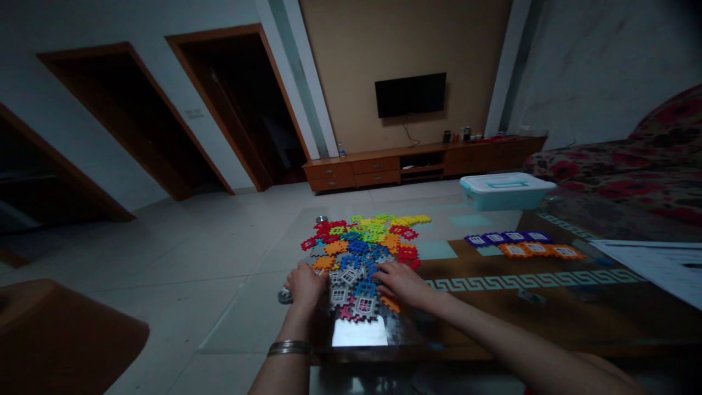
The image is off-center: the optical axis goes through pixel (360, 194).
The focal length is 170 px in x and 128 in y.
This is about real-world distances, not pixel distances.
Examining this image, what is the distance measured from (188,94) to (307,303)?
2853mm

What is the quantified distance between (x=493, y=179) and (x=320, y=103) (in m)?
1.896

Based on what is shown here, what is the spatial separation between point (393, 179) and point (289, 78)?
64.86 inches

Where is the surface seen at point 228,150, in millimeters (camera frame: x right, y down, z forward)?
(-1693, -743, 2235)

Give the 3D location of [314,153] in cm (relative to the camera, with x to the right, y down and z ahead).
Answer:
(-56.3, -67.2, 215.5)

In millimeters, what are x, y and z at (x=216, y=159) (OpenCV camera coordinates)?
(-1937, -626, 2342)

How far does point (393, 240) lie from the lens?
0.534 metres

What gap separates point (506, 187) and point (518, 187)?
3.6 centimetres

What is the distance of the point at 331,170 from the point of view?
6.157ft

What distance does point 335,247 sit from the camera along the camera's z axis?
531 millimetres

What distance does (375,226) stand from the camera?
621mm

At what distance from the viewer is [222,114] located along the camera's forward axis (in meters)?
1.952

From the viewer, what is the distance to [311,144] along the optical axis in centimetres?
208.0

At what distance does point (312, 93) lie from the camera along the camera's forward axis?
1.751m

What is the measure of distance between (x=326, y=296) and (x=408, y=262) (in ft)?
0.740

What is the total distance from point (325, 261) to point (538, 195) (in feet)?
2.587

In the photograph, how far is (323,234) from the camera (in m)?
0.618

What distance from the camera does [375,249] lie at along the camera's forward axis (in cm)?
50.3
